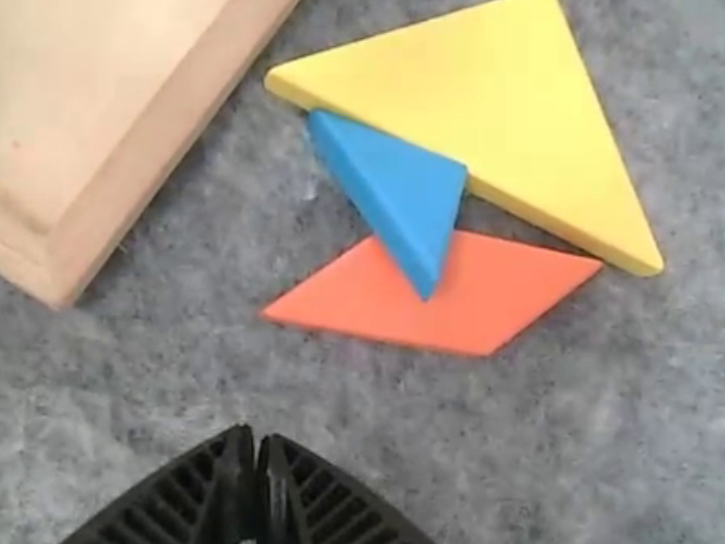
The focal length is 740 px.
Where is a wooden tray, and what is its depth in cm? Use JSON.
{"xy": [169, 124], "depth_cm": 14.6}
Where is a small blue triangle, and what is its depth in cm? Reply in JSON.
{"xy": [404, 188], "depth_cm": 14.6}
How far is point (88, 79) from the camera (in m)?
0.149
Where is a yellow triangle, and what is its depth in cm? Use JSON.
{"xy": [510, 107], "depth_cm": 15.8}
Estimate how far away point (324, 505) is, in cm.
11.1
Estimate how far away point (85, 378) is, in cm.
14.6
